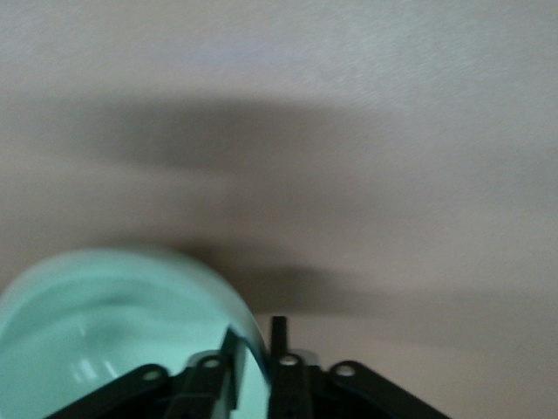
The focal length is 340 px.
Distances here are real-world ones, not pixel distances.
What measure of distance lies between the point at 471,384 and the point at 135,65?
25.0 cm

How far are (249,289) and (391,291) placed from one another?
0.253 feet

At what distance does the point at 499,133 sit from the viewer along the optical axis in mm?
153

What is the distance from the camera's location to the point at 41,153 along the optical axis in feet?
0.55

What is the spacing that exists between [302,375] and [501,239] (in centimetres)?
12.6

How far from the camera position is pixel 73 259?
180 mm

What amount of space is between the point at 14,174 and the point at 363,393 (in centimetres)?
19.3

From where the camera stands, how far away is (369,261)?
176 mm

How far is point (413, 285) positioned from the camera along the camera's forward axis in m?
0.18

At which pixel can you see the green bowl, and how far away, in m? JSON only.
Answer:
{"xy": [105, 323], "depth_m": 0.170}

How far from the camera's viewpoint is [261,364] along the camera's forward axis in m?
0.13

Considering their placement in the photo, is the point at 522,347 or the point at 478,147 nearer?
the point at 478,147

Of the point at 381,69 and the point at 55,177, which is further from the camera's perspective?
the point at 55,177

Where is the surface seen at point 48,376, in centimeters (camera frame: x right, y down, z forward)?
(-11.3, 8.1, 16.3)

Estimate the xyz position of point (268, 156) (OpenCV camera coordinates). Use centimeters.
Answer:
(-0.6, -2.6, 16.3)

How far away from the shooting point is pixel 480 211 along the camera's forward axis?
0.17 m

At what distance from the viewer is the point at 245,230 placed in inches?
6.89
